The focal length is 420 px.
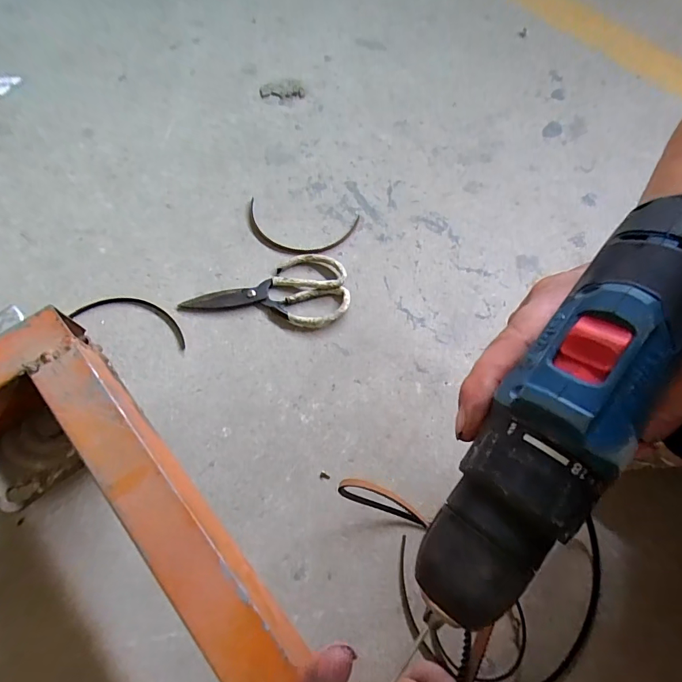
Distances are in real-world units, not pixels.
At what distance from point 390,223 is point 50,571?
543mm

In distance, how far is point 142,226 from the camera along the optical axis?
549mm

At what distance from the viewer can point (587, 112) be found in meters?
0.667

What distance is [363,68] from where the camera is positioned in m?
0.661

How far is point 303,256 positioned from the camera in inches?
20.95

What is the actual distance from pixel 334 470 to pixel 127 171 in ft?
1.649

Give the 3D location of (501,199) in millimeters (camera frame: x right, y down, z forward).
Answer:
(231, -204, 597)

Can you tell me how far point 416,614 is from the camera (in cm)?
40.0

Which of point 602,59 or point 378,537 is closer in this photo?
point 378,537

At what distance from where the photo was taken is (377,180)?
59.2 cm

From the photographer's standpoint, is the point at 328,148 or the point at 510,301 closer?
the point at 510,301

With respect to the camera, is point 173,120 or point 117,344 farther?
point 173,120

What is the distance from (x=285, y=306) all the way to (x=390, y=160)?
276mm

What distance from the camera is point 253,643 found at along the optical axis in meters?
0.230

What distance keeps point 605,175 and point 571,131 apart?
0.320 ft

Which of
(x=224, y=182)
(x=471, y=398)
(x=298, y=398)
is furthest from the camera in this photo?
(x=224, y=182)

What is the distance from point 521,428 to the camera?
150 mm

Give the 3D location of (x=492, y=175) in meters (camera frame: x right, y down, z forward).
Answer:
(0.224, -0.244, 0.612)

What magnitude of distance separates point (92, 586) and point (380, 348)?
37.4 cm

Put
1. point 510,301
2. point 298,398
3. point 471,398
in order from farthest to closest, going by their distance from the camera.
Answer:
1. point 510,301
2. point 298,398
3. point 471,398

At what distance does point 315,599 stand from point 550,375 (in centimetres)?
35.6

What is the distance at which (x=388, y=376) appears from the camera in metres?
0.489

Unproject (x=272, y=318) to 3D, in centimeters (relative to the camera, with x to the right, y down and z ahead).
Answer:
(-8.3, -2.8, 50.6)
